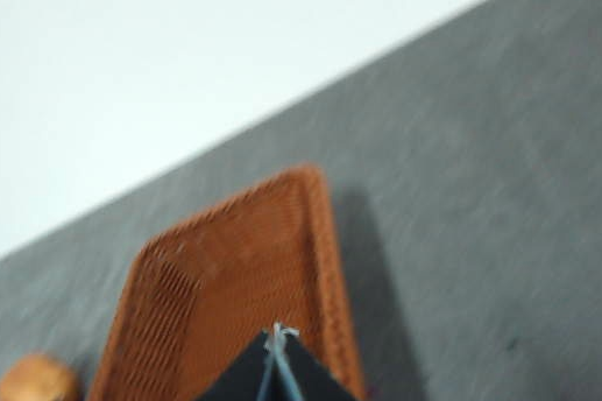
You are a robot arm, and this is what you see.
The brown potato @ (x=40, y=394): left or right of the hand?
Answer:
left
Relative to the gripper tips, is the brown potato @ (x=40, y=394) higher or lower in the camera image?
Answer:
lower
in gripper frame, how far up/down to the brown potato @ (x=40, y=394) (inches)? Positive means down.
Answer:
7.9
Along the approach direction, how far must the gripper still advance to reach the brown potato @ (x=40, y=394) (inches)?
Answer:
9.6
